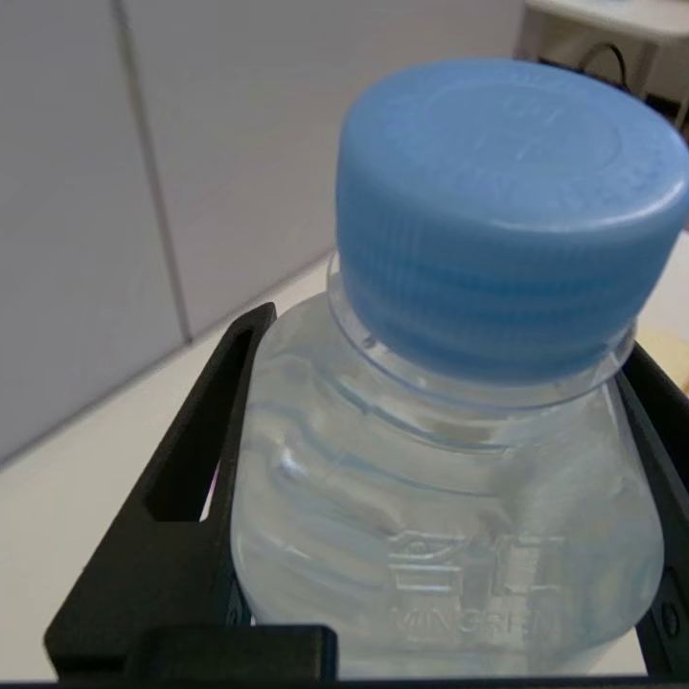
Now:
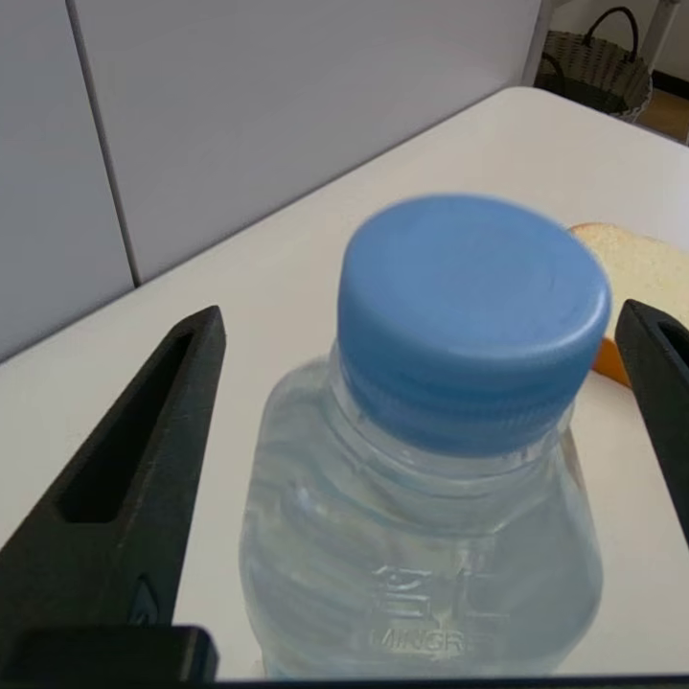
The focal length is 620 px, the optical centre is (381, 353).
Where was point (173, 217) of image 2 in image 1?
[214, 290]
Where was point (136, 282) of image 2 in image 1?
[187, 337]
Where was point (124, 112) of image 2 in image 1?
[182, 224]
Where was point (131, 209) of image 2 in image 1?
[185, 288]
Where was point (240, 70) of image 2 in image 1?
[263, 183]
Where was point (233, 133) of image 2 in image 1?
[258, 226]
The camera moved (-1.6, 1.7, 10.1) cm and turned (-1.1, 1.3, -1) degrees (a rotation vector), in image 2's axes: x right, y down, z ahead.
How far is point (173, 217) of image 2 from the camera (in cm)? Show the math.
In image 1: (214, 290)
Lens distortion: small
Without the rotation = (214, 290) rotated by (1.1, -1.3, 1) degrees = (200, 274)
Shift in y = 274 - 217 = 57 px
Pixels from centre = 274 - 353 = -79 px
Depth = (focal length * move down - pixels from centre * move ahead) / shift = (620 * 1.7 - (-79) * 10.1) / 57 = (1054 - (-797.9)) / 57 = 1851.9 / 57 = 32.5 cm
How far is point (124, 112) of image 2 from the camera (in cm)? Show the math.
In image 1: (182, 224)
Lens distortion: small
Without the rotation = (182, 224) rotated by (1.1, -1.3, 1) degrees = (168, 207)
Shift in y = 207 - 112 = 95 px
Pixels from centre = 207 - 353 = -146 px
Depth = (focal length * move down - pixels from centre * move ahead) / shift = (620 * 1.7 - (-146) * 10.1) / 95 = (1054 - (-1474.6)) / 95 = 2528.6 / 95 = 26.6 cm
